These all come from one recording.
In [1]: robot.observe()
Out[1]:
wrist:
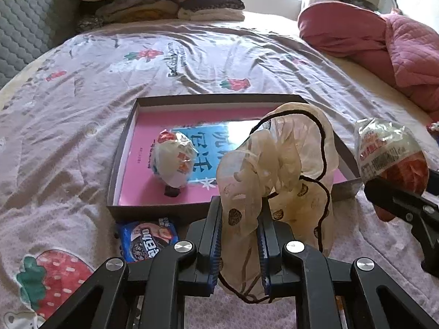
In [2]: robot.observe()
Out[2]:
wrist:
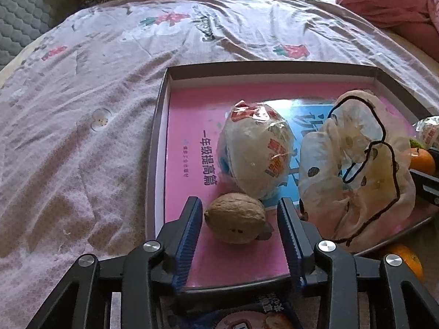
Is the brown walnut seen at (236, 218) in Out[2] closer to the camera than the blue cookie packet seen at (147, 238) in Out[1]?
Yes
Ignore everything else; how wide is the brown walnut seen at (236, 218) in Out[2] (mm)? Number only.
33
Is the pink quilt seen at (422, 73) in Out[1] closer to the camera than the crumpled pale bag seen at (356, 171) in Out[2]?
No
